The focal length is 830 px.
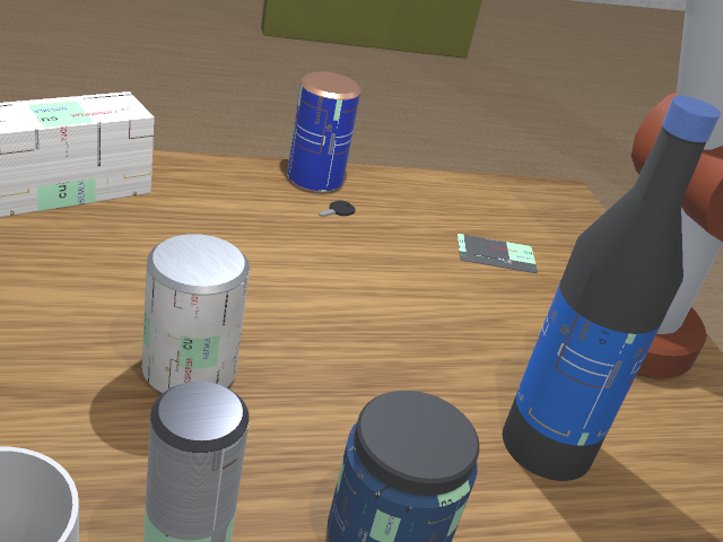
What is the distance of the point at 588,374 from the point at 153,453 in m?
0.304

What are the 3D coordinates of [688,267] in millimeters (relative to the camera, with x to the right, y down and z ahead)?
(291, -3, 729)

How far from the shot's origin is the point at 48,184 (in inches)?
31.57

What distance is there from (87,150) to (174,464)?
45.7 centimetres

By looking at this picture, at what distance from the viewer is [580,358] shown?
1.898ft

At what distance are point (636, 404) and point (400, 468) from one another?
33.7 cm

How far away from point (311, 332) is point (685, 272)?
1.109 ft

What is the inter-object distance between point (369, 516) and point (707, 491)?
318 millimetres

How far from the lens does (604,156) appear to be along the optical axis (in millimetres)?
2845

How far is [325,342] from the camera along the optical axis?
72.9cm

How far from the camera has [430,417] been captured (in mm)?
524

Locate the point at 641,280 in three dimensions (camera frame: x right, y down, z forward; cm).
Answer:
(18.3, 0.6, 53.7)

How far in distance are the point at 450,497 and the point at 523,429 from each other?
0.159 m

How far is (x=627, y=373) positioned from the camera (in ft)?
1.917

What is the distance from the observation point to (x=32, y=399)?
615mm

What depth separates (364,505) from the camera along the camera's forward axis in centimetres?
50.3

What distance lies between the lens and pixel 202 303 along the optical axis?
1.921 ft

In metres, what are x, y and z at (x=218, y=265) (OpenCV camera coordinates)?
(-0.104, -0.004, 0.605)
